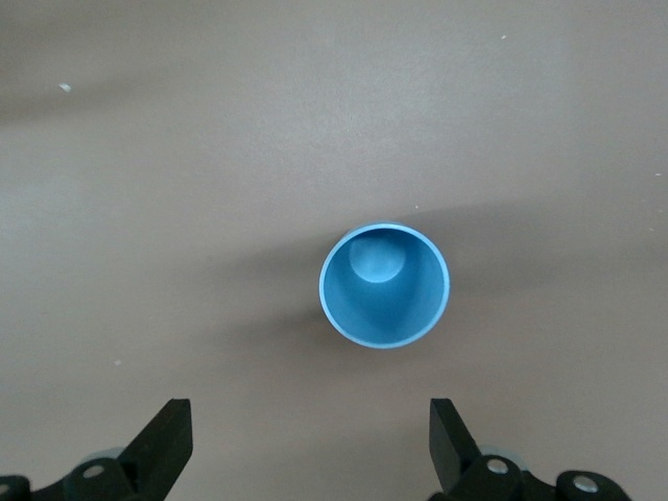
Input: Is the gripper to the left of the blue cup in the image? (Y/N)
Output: Y
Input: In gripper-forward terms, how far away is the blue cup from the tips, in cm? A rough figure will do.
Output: Something like 19 centimeters.
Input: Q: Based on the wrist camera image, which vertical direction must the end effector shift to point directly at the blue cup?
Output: Shift up.
